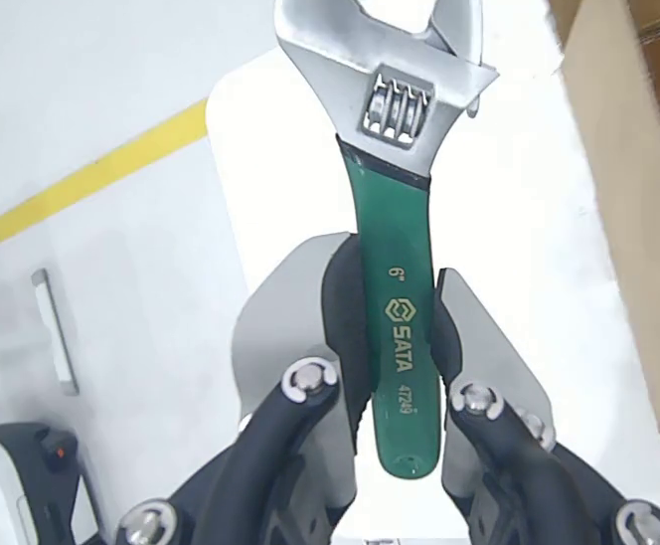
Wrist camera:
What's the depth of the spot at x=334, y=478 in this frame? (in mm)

Roughly 94mm.

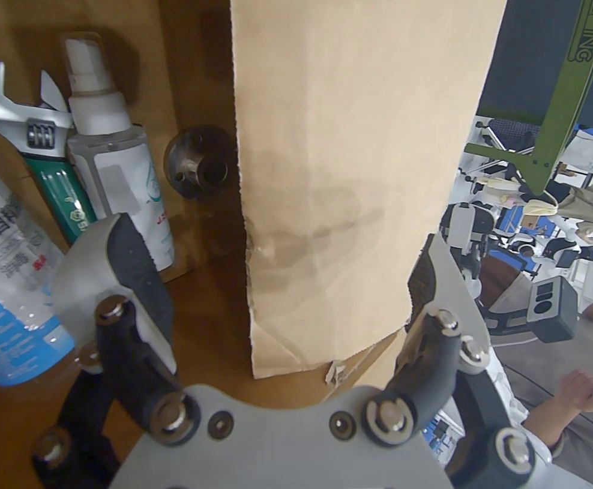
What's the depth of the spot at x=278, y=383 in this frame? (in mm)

Roughly 179mm.

